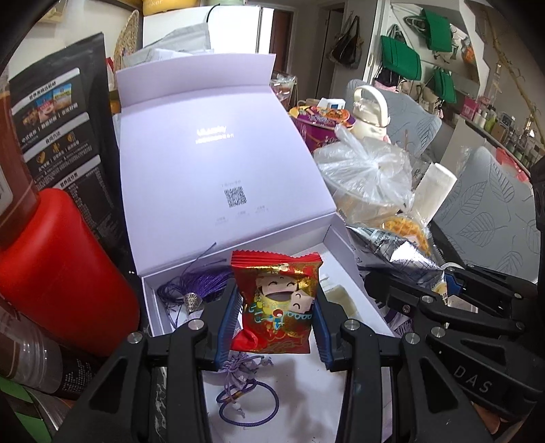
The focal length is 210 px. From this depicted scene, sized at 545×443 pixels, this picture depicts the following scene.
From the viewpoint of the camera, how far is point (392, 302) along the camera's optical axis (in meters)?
0.098

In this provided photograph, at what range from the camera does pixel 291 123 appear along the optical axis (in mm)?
253

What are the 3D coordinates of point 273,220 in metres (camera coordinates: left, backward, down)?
(-0.002, -0.207, -0.010)

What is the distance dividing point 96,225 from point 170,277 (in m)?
0.109

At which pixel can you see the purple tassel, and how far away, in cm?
(201, 283), 18.8 cm

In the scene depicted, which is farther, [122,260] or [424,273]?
[122,260]

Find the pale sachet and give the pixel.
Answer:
[341, 298]

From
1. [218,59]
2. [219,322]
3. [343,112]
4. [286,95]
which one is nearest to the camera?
[219,322]

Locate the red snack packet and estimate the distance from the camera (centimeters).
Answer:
[276, 303], 9.6 centimeters

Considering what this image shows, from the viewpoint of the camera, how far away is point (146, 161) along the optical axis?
18.2cm

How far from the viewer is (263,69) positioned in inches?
9.51

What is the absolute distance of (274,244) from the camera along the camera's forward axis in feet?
0.718

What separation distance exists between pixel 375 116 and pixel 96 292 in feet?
1.613

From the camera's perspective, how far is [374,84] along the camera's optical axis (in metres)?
1.303

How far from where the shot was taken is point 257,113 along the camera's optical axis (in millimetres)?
241

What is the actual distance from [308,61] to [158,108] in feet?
10.483

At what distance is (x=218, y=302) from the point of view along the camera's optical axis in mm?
93

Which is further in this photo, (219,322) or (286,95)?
(286,95)

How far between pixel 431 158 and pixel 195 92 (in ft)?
6.572

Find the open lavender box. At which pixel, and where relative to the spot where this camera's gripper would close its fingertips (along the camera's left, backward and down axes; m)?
[344, 250], offset (-0.088, -0.110, -0.010)

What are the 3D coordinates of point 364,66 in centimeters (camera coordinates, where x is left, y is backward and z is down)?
(-80.5, -126.1, -142.0)
